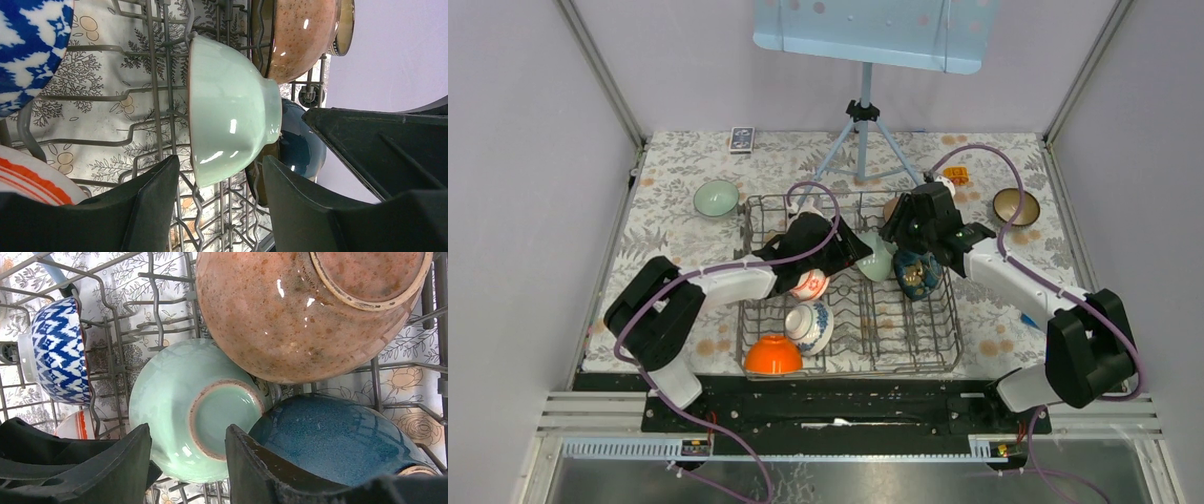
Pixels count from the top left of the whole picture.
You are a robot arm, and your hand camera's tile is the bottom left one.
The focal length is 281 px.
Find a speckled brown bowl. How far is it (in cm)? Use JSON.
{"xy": [300, 309], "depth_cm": 12.6}
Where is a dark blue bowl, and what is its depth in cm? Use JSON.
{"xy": [332, 438], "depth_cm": 14.2}
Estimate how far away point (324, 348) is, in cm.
13.5
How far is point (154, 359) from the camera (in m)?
0.22
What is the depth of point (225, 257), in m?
0.14
